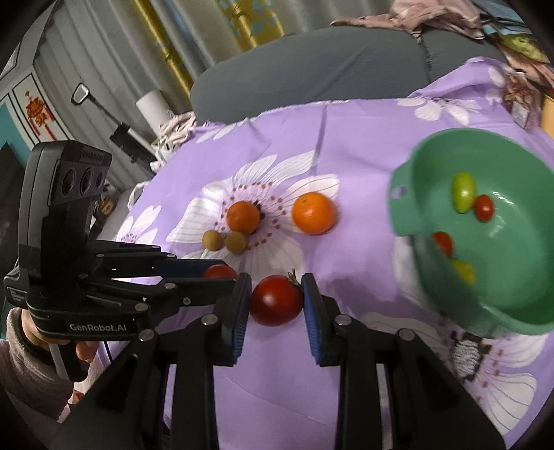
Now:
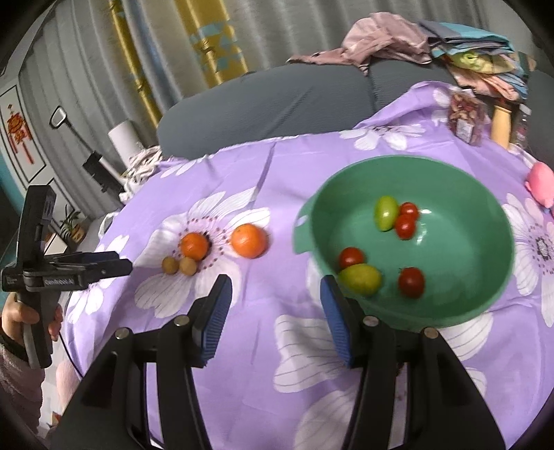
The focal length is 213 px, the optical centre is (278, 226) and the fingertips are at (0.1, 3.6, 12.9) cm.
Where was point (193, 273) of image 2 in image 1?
[241, 250]
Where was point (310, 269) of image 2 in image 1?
[396, 251]
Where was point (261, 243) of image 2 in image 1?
[329, 217]
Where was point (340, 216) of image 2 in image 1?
[424, 191]
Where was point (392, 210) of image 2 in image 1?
[470, 189]
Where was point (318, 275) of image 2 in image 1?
[405, 259]
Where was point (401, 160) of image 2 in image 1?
[481, 135]
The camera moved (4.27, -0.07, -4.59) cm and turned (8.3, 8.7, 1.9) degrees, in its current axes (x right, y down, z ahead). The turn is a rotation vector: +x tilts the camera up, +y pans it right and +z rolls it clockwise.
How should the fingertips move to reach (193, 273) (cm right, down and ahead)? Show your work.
Match in image 1: (241, 250)
Lens distortion: too large to triangulate
Depth by eye ≈ 28.2 cm
Right of the camera ≈ -12.2 cm
Down from the camera ≈ 6.7 cm
Offset = (right, down, depth) - fingertips = (-12.2, 6.7, 28.2) - (0.1, 3.6, 12.9) = (-12.3, 3.1, 15.3) cm
If I closed now, would that point be between the fingertips? no
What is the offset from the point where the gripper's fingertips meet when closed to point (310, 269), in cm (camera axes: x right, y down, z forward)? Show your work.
Match in image 1: (396, 251)
Lens distortion: too large to triangulate
Depth by eye ≈ 20.6 cm
Right of the camera ≈ 3.2 cm
Down from the camera ≈ 4.3 cm
Offset = (right, down, depth) - fingertips = (3.2, 4.3, 20.6) - (0.1, 3.6, 12.9) = (3.1, 0.7, 7.7) cm
If I closed now, would that point be between the fingertips? no
